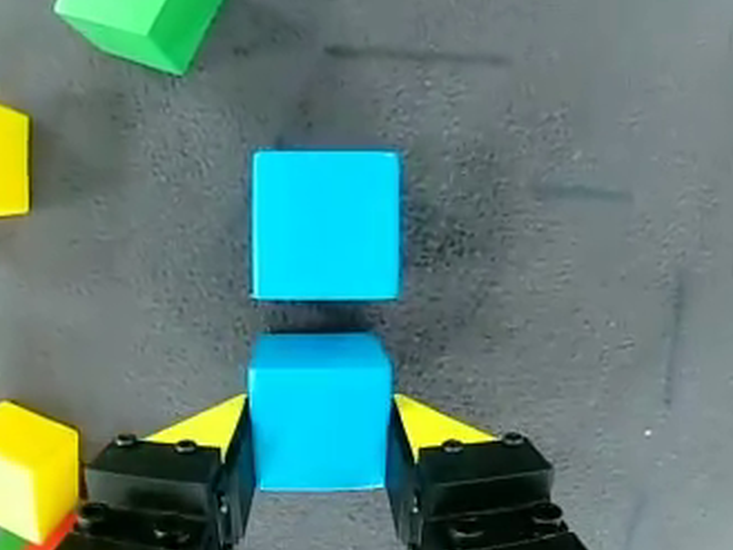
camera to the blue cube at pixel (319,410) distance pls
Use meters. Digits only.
0.093
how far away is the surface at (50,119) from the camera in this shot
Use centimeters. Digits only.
11.0
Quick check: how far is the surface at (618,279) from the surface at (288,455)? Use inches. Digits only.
4.2
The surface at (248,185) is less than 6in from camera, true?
yes
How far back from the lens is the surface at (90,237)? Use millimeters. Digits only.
116
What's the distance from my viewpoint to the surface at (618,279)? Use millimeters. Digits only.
130
